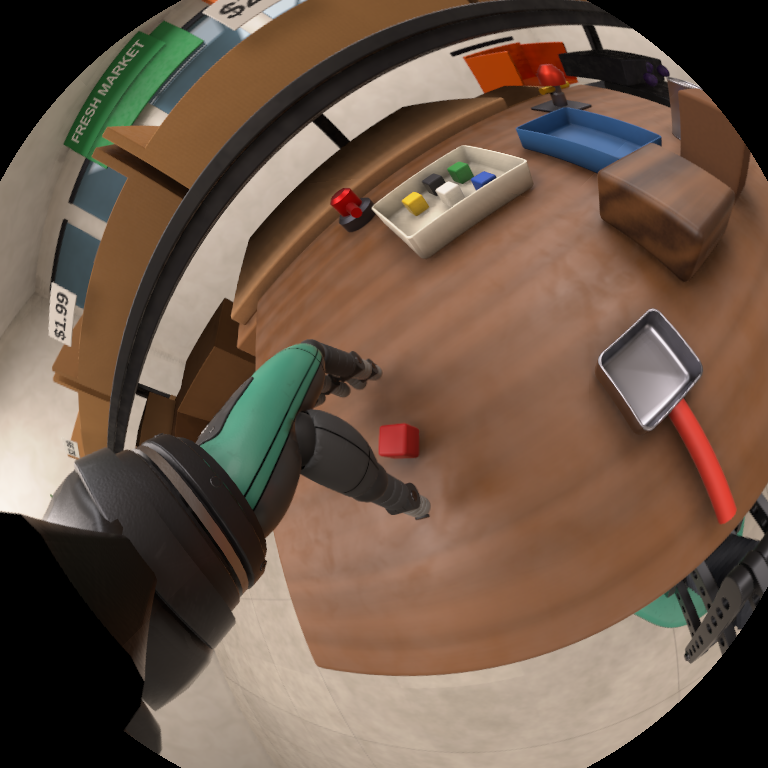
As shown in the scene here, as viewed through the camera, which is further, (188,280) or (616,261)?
(188,280)

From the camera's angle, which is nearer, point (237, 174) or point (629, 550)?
point (629, 550)

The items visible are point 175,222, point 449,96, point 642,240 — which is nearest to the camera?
point 642,240

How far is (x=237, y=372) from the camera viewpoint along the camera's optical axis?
1218 mm

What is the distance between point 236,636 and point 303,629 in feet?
8.804

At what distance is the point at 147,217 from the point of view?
14.99 inches

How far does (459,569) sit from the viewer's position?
151 mm

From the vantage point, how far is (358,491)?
112 millimetres

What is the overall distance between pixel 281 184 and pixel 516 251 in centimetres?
347.4

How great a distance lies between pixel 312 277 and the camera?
0.417 metres

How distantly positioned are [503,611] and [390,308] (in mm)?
298

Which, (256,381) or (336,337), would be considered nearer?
(256,381)

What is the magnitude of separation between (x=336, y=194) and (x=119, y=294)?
0.756 m

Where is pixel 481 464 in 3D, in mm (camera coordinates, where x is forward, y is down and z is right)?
(173, 58, 70)

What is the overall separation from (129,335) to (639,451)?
3.096ft

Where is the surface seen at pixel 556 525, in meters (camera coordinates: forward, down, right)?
(0.127, 0.092, 0.112)

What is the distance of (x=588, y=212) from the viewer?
167mm

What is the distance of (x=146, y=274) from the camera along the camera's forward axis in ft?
1.261

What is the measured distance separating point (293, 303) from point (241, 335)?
0.891 ft

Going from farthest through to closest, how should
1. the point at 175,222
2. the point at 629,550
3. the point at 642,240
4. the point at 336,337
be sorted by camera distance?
the point at 175,222 → the point at 336,337 → the point at 642,240 → the point at 629,550

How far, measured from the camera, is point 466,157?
27.8 cm

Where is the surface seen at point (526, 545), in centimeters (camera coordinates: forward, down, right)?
(13.3, 10.8, 9.5)

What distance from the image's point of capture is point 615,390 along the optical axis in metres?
0.117
